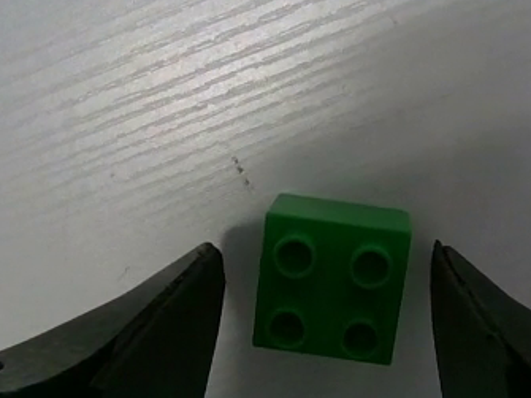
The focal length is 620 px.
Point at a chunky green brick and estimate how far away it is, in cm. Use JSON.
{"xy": [332, 257], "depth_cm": 13.3}
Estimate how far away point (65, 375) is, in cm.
7.3
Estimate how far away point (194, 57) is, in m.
0.145
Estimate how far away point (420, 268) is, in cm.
15.3
